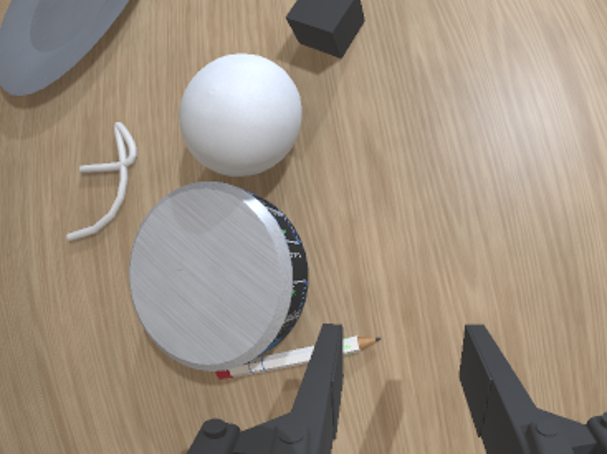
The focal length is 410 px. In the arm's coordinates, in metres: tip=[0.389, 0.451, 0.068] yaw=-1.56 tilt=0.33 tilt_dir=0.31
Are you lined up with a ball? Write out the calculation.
Ball: at (240, 114)
Going straight down, the gripper lands at: (406, 321)
Error right in the image: about -0.064 m
Error up in the image: about 0.083 m
Image right, in the arm's axes = (cos(yaw), sin(yaw)) = (cos(-1.56), sin(-1.56)) = (0.011, -1.000)
Image up, in the arm's axes = (-sin(yaw), cos(yaw)) = (1.000, 0.011)
Move = error right * image right + error up * image up = -0.064 * (0.011, -1.000) + 0.083 * (1.000, 0.011) = (0.082, 0.065) m
Target = tip + move = (0.389, 0.451) + (0.082, 0.065) = (0.471, 0.516) m
Length of the move = sqrt(0.082^2 + 0.065^2) = 0.105 m
Lined up (within 0.02 m)? 0.105 >= 0.02, so no
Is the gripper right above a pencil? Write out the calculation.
Pencil: at (291, 359)
Going straight down, the gripper lands at: (406, 321)
Error right in the image: about -0.053 m
Error up in the image: about -0.019 m
Image right, in the arm's axes = (cos(yaw), sin(yaw)) = (cos(-1.56), sin(-1.56)) = (0.011, -1.000)
Image up, in the arm's axes = (-sin(yaw), cos(yaw)) = (1.000, 0.011)
Move = error right * image right + error up * image up = -0.053 * (0.011, -1.000) + (-0.019) * (1.000, 0.011) = (-0.020, 0.053) m
Target = tip + move = (0.389, 0.451) + (-0.020, 0.053) = (0.369, 0.504) m
Length of the move = sqrt((-0.020)^2 + 0.053^2) = 0.057 m
Lined up (within 0.02 m)? 0.057 >= 0.02, so no
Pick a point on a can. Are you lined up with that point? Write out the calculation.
Can: at (217, 276)
Going straight down, the gripper lands at: (406, 321)
Error right in the image: about -0.079 m
Error up in the image: about 0.020 m
Image right, in the arm's axes = (cos(yaw), sin(yaw)) = (cos(-1.56), sin(-1.56)) = (0.011, -1.000)
Image up, in the arm's axes = (-sin(yaw), cos(yaw)) = (1.000, 0.011)
Move = error right * image right + error up * image up = -0.079 * (0.011, -1.000) + 0.020 * (1.000, 0.011) = (0.019, 0.079) m
Target = tip + move = (0.389, 0.451) + (0.019, 0.079) = (0.408, 0.530) m
Length of the move = sqrt(0.019^2 + 0.079^2) = 0.081 m
Lined up (within 0.02 m)? 0.081 >= 0.02, so no
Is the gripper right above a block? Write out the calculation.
Block: at (326, 17)
Going straight down, the gripper lands at: (406, 321)
Error right in the image: about -0.037 m
Error up in the image: about 0.142 m
Image right, in the arm's axes = (cos(yaw), sin(yaw)) = (cos(-1.56), sin(-1.56)) = (0.011, -1.000)
Image up, in the arm's axes = (-sin(yaw), cos(yaw)) = (1.000, 0.011)
Move = error right * image right + error up * image up = -0.037 * (0.011, -1.000) + 0.142 * (1.000, 0.011) = (0.142, 0.039) m
Target = tip + move = (0.389, 0.451) + (0.142, 0.039) = (0.531, 0.490) m
Length of the move = sqrt(0.142^2 + 0.039^2) = 0.147 m
Lined up (within 0.02 m)? 0.147 >= 0.02, so no
